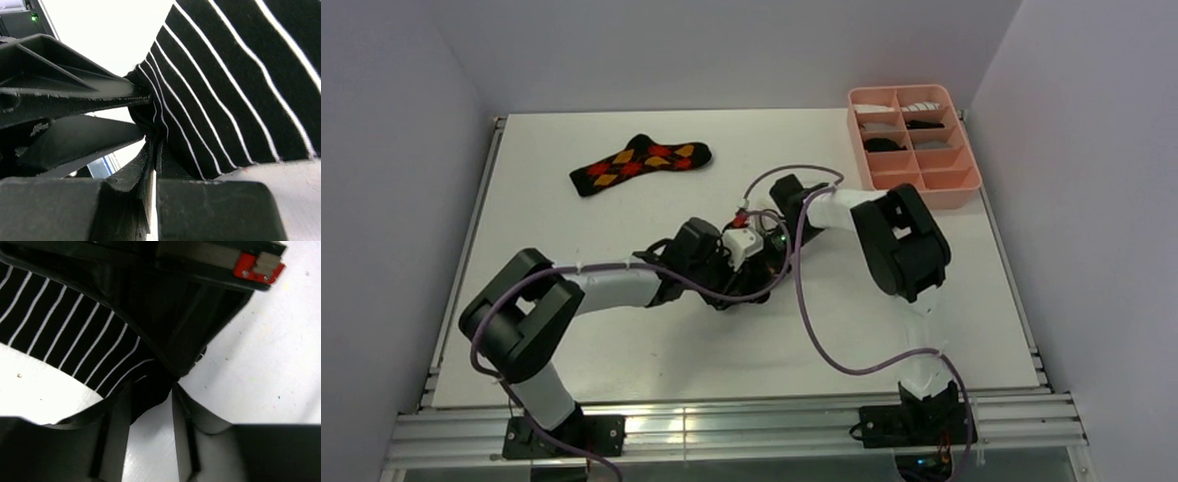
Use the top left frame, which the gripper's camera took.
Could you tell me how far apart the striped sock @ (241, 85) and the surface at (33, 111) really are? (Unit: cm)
Approximately 9.3cm.
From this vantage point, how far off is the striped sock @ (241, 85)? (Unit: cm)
Approximately 7.5cm.
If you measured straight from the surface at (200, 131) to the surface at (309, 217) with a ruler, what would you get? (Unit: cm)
Approximately 5.6cm.
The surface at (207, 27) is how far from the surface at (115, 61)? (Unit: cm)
Approximately 10.7cm.
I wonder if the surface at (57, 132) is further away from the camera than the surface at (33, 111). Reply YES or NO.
YES.
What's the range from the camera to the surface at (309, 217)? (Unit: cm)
Approximately 7.3cm.
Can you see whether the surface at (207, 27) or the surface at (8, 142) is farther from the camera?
The surface at (8, 142).
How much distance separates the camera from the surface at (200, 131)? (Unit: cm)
Approximately 10.4cm.
